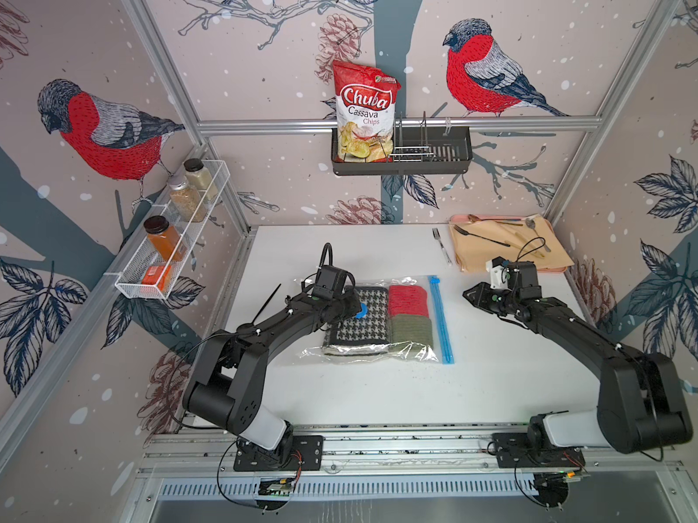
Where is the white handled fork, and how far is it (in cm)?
(448, 261), 111.4 cm
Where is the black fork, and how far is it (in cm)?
(501, 243), 117.4 cm
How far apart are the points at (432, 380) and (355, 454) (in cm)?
26.3
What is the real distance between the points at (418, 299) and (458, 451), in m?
0.408
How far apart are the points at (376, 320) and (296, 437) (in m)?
0.351
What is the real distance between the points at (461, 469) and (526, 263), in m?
0.499
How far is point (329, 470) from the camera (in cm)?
72.7
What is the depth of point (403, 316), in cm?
94.3
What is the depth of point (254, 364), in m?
0.451
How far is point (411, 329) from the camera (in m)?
0.903
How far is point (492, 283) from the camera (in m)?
0.815
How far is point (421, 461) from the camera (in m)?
0.735
